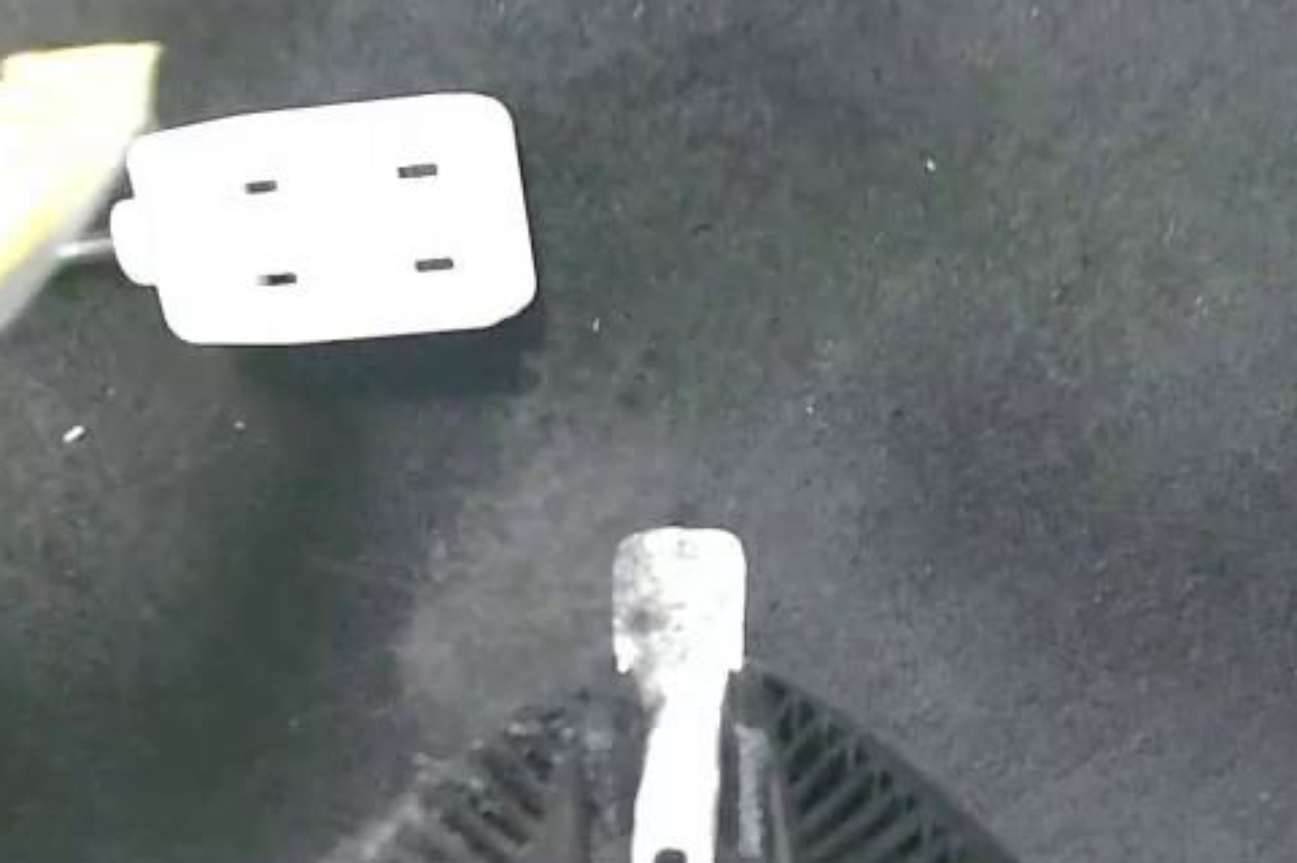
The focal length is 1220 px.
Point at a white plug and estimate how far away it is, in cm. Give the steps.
Pixel: (351, 219)
Edges: (115, 245), (525, 204)
Size in pixels = √((525 − 115)² + (245 − 204)²) = 412 px
True size ≈ 5.8 cm
Distance from the camera = focal length × true size / size in pixels = 1220 × 5.8 / 412 = 17.2 cm
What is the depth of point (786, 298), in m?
0.18
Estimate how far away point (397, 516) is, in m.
0.20
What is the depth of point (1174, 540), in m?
0.20
